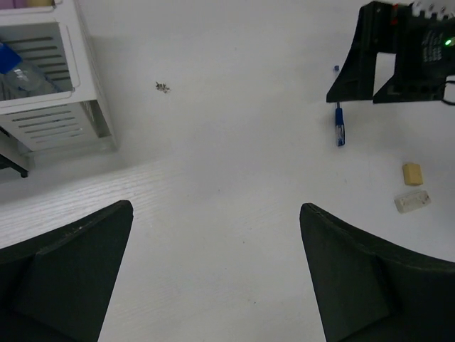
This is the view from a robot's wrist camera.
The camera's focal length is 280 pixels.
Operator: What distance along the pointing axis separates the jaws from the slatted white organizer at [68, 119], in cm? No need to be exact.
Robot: 13 cm
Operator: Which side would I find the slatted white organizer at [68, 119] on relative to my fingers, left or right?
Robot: Left
